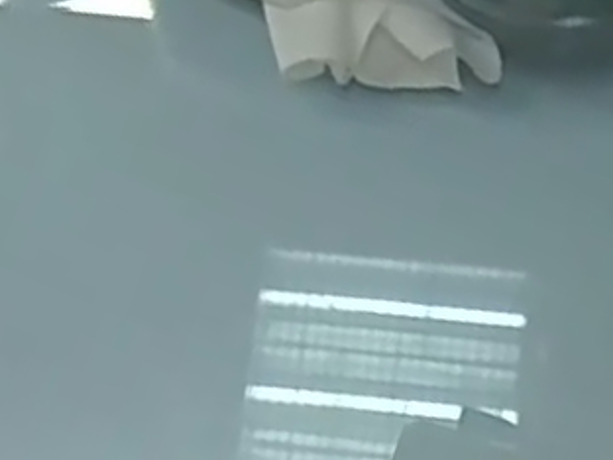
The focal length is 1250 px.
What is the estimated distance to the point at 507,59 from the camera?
1.028ft

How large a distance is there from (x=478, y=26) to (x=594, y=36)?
3.0 centimetres

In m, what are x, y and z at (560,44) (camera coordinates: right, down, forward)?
(0.065, -0.047, 0.313)

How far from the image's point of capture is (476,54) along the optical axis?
30.6cm

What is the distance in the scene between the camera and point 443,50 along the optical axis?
11.87 inches

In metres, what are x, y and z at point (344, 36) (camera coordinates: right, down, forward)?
(0.009, -0.048, 0.309)

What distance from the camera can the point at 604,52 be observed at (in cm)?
31.3

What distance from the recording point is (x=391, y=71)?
1.022 feet

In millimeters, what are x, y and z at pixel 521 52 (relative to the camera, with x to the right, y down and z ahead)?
(55, -45, 314)

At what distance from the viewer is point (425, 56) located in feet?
0.993

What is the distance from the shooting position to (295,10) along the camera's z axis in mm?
310

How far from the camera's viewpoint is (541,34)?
31.2 cm

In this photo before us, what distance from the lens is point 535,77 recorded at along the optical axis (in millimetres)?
317
